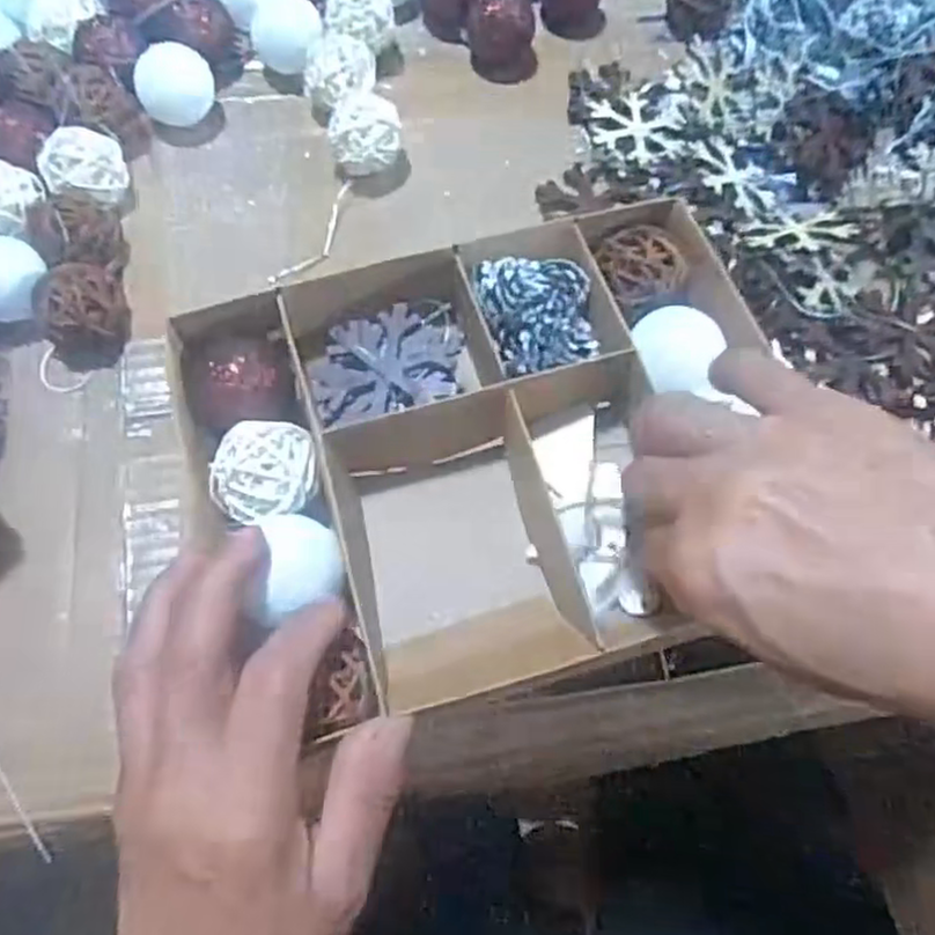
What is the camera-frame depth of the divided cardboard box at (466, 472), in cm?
31.0
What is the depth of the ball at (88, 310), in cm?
37.7
